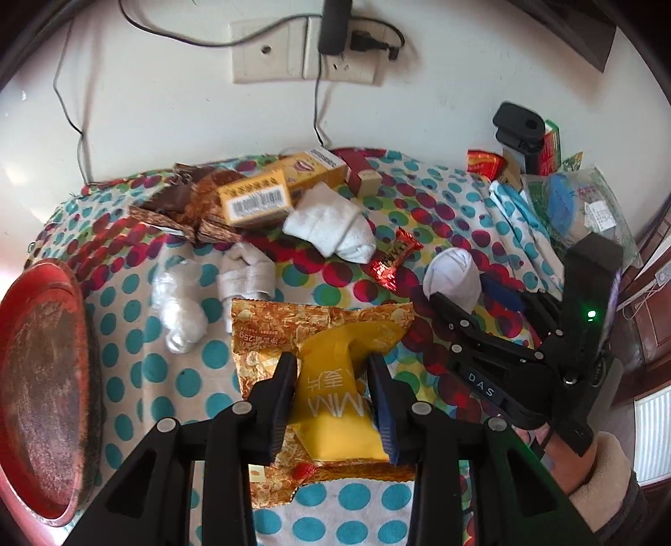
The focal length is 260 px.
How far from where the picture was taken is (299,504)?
0.14m

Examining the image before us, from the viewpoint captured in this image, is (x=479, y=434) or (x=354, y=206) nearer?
(x=479, y=434)

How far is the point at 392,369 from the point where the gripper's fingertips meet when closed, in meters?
0.09

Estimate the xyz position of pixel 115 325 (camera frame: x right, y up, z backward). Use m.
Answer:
(-0.214, -0.035, -0.188)

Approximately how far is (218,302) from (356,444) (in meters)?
0.18

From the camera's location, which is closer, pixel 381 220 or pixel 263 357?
pixel 263 357

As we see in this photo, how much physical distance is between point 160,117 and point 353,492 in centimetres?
46.1

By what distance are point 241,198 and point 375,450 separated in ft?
0.57

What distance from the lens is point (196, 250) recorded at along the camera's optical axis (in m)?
0.24

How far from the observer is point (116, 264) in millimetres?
219

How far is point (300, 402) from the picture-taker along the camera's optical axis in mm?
96

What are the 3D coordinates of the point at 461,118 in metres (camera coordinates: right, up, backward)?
(0.195, 0.258, -0.286)

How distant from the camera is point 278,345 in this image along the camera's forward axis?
14.9 cm

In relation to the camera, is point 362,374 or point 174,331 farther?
point 174,331

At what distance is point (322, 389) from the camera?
97mm

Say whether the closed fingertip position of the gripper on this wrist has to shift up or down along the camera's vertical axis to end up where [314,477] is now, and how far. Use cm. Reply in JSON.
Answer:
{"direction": "down", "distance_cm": 5.7}

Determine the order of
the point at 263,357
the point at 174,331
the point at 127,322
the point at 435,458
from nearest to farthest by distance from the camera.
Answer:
the point at 435,458 → the point at 263,357 → the point at 174,331 → the point at 127,322

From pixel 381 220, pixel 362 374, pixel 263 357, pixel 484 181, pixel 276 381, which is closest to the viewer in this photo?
pixel 276 381

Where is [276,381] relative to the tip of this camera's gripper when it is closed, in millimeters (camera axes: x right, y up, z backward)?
(-20, 0, 40)

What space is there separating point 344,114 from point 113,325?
0.37m

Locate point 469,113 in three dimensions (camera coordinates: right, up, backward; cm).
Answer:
(20.7, 26.4, -27.6)

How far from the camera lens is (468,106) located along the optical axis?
0.872 ft

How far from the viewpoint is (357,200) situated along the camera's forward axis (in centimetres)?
29.2

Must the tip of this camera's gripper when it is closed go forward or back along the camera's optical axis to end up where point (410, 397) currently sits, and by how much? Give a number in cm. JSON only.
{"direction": "back", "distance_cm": 4.9}

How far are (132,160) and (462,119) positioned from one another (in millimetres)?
504

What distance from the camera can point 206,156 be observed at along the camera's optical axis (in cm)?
30.4

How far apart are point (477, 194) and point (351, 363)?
349 mm
